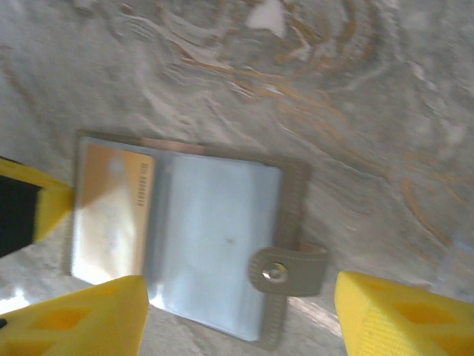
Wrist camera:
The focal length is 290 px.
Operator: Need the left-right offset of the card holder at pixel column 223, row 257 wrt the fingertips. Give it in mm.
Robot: 9 mm left to line up with the card holder at pixel column 223, row 257.
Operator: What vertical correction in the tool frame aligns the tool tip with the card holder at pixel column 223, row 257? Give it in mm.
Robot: The up/down offset of the card holder at pixel column 223, row 257 from the tool axis, in the gripper's frame, is 35 mm down.
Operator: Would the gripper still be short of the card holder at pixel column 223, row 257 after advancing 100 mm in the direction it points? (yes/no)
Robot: No.
